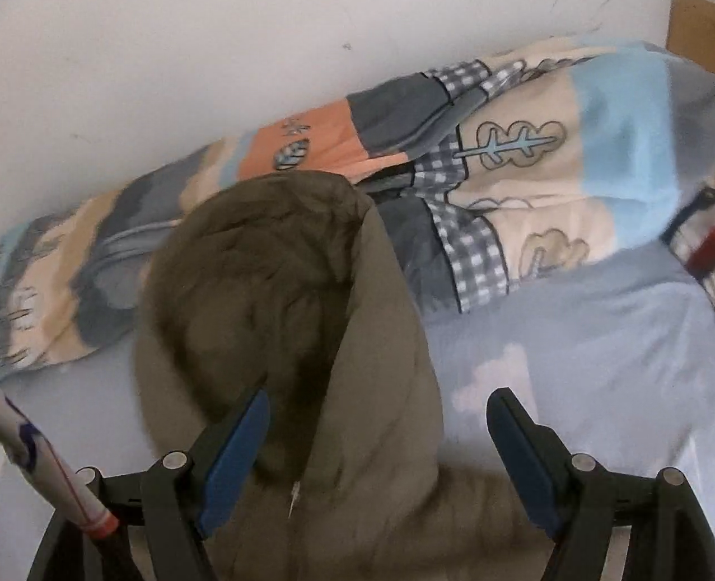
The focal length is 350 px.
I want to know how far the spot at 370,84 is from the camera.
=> Looks like 62.7 centimeters.
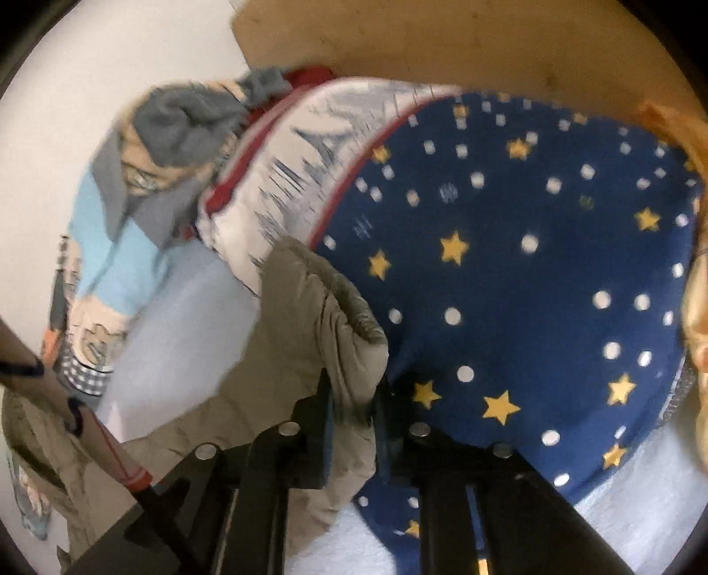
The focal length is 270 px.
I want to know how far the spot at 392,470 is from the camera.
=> Looks like 6.6 centimeters.
